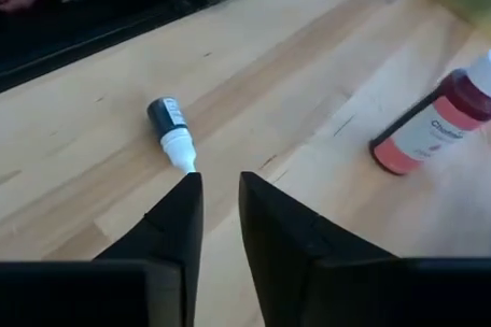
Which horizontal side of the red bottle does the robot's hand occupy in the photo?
left

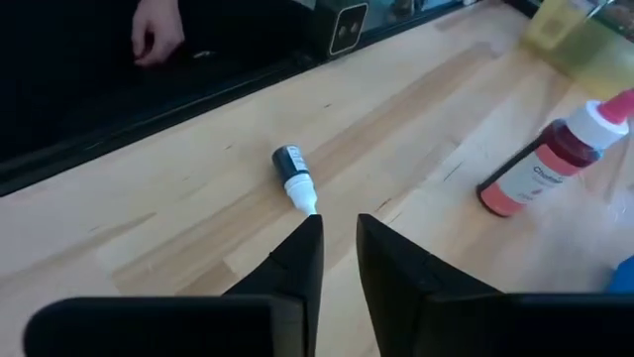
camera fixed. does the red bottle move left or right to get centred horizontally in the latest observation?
left

